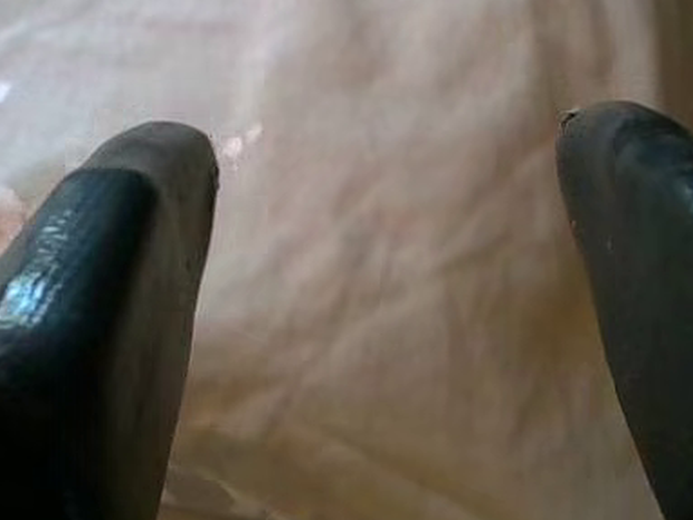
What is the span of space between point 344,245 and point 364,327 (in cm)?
2.1

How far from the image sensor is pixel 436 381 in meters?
0.17

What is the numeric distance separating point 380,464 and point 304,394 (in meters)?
0.02

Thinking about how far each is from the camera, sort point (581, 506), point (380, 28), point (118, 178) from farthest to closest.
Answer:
point (380, 28) > point (581, 506) > point (118, 178)

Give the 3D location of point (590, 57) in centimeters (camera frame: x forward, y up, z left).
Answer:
(19.2, 5.5, -6.6)

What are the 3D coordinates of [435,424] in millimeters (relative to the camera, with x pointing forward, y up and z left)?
(172, -39, -21)

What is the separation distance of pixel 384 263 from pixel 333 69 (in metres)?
0.06

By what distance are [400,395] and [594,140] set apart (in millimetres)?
98

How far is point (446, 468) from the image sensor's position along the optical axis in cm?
17.3

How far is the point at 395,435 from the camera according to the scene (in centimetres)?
17.2

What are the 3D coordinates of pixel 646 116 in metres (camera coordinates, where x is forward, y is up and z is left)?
(0.082, 0.017, -0.035)

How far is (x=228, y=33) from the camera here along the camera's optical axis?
215mm

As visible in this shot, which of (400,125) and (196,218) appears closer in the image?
(196,218)

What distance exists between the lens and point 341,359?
173mm

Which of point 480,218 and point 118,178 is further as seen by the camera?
point 480,218

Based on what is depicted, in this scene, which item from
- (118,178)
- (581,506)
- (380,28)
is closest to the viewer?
(118,178)

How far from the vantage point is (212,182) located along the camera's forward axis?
0.10 m

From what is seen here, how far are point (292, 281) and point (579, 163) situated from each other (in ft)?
0.33

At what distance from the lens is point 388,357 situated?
0.17 m

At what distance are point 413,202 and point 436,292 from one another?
0.02 m

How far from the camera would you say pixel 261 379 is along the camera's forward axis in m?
0.17

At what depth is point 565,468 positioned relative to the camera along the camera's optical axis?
0.565 feet

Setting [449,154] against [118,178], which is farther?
[449,154]
